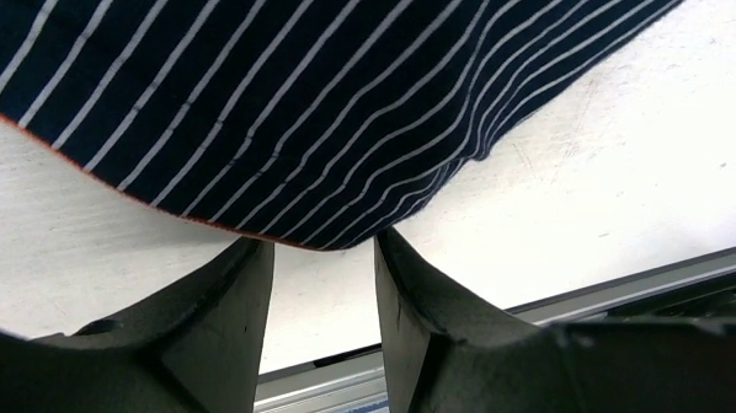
Input: How far away is the striped cloth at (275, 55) from the hand's fingertips? A rough figure will do.
Output: 0.07 meters.
